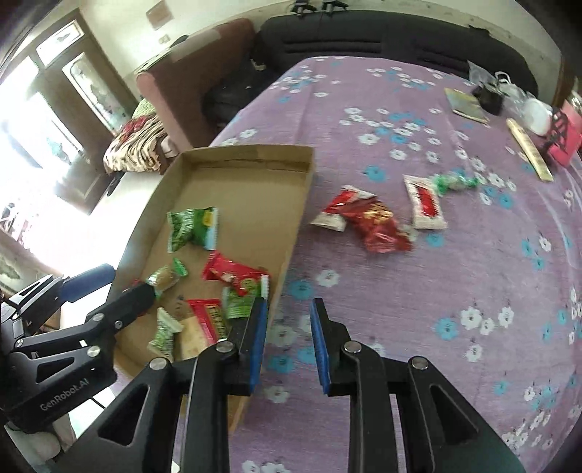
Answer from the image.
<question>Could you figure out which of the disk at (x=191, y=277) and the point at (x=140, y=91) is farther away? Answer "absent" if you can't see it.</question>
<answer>absent</answer>
